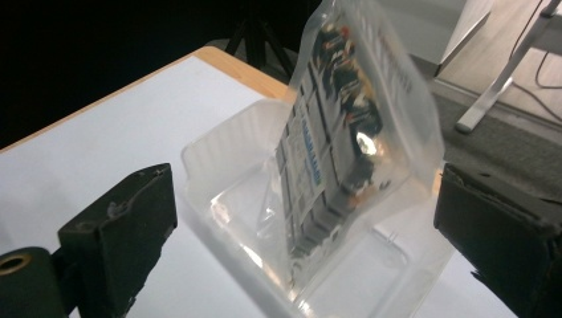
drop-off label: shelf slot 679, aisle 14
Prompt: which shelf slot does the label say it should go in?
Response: slot 679

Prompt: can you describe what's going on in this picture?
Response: a black gripper is over a white table where there's a clear plastic container and a dark grey labelled item tilted up at an angle.

Prompt: Less than 40 cm between the lens and the spot at 389,297? Answer in JSON.
Response: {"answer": true}

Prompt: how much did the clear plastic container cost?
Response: i can't tell its price from a photo.

Prompt: From the camera's point of view, is the spot at 517,98 more than 70 cm away? Answer in JSON.
Response: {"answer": true}

Prompt: which is nearer, the spot at 208,268 or the point near 343,133
Answer in JSON.
Response: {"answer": "point near 343,133"}

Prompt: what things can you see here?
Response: a clear plastic container, a dark grey item with a printed label, a white table with a wood-coloured edge, and black gripper fingers.

Prompt: ok so the spot at 554,198 and the spot at 336,40, which one is further away from the camera in this shot
Answer in JSON.
Response: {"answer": "spot at 554,198"}

